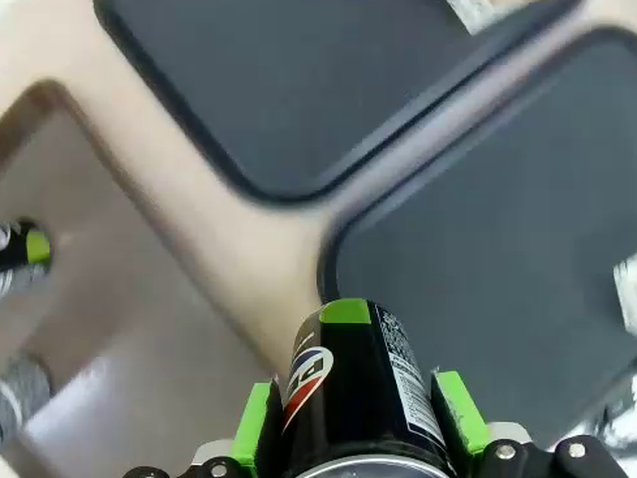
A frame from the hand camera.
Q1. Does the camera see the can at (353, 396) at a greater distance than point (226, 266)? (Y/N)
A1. N

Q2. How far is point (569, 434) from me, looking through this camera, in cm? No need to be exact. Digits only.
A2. 36

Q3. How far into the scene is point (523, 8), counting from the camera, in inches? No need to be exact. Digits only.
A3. 12

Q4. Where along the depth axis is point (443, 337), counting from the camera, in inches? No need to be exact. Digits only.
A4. 13

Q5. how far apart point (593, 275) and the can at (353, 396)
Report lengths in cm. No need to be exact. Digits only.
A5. 29

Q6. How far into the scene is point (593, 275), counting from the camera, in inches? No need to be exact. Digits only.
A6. 13

